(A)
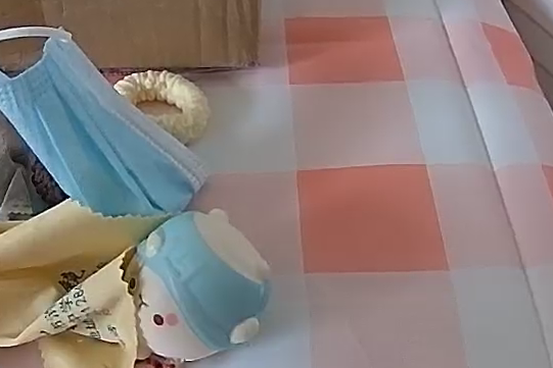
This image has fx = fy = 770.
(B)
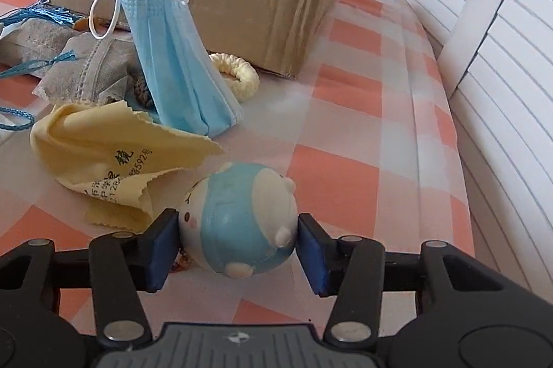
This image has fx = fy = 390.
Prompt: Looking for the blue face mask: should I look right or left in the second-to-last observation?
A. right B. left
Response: B. left

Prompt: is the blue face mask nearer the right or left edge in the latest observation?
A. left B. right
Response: A. left

